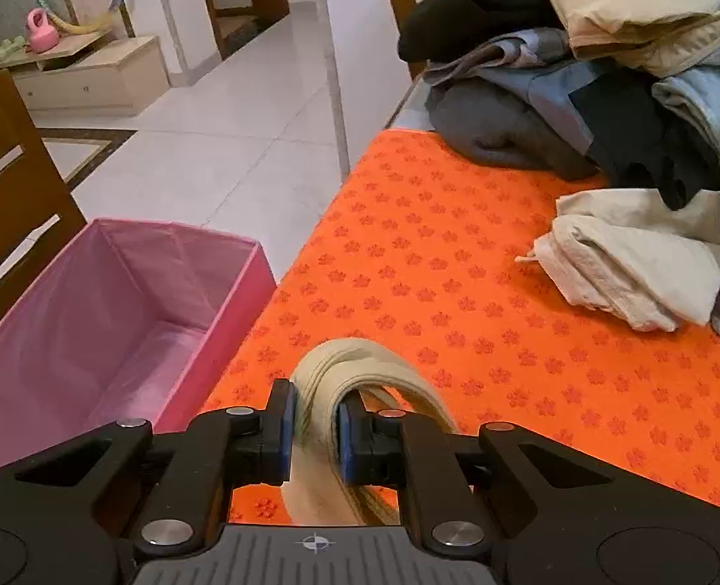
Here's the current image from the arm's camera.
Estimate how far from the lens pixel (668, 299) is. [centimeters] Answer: approximately 26.3 cm
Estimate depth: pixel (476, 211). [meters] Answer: approximately 0.375 m
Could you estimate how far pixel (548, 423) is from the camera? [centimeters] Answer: approximately 25.6 cm
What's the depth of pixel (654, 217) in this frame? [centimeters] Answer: approximately 29.1 cm
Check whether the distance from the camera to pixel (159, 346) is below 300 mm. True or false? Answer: false
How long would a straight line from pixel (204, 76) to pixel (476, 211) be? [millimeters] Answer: approximately 2614 mm
